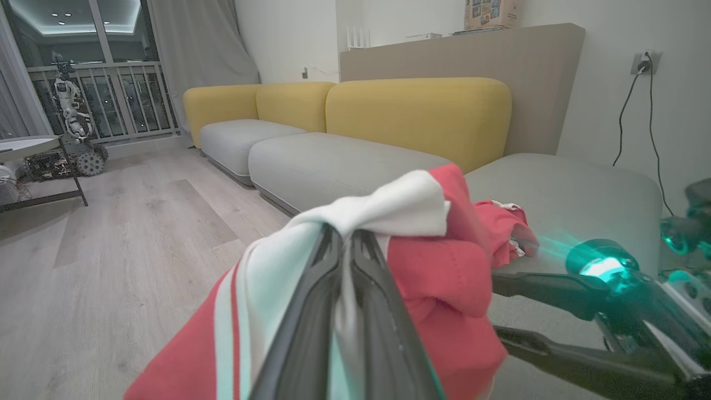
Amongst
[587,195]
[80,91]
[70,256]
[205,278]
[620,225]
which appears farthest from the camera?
[80,91]

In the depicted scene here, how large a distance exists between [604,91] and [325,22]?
6.416 ft

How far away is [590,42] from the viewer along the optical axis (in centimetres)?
117.6

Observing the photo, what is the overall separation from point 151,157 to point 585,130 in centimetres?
365.1

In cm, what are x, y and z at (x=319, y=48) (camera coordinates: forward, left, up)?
(235.8, 30.0, 122.9)

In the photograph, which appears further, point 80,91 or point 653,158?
point 80,91

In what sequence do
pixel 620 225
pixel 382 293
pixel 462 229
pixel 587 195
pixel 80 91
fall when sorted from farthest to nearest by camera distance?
pixel 80 91 → pixel 587 195 → pixel 620 225 → pixel 462 229 → pixel 382 293

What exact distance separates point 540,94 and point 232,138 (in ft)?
6.019

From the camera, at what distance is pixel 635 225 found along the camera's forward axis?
2.053 feet

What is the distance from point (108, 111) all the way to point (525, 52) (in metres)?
3.922

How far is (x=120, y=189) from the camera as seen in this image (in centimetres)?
200.9

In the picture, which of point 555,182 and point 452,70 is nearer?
point 555,182

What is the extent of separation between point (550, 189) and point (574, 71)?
0.811 metres

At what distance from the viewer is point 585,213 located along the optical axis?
2.209ft

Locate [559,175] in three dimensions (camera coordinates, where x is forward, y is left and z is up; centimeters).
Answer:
(92.9, -71.6, 5.1)

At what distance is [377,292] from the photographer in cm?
7.3

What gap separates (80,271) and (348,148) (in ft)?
4.237

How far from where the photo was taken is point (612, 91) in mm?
1153

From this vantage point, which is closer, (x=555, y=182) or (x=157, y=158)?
(x=555, y=182)

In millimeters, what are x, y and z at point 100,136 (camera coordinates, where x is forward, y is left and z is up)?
(2943, 2826, 598)

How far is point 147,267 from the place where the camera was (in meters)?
1.120

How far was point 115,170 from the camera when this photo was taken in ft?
8.184

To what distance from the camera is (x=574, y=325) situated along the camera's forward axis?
1.247 feet
